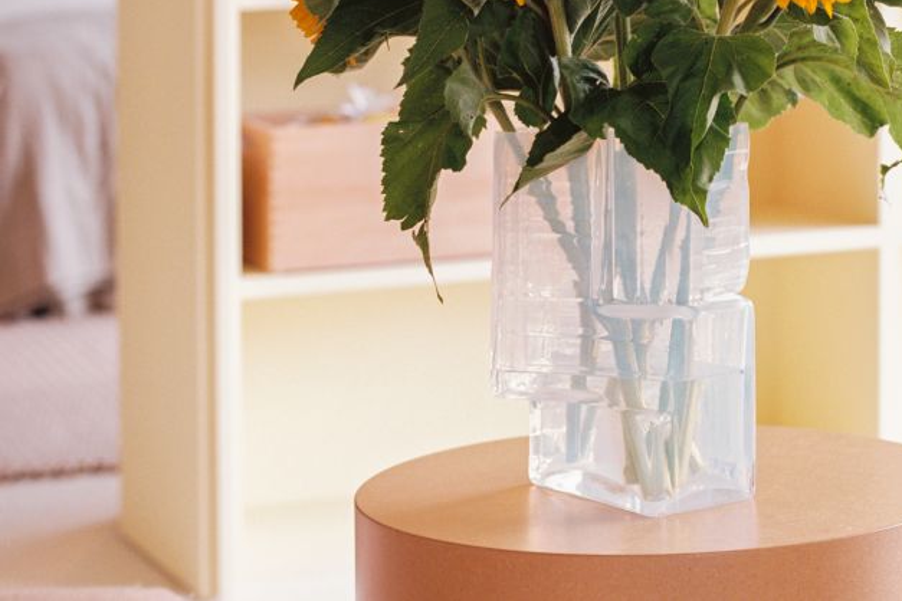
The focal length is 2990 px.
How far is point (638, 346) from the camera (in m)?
1.774
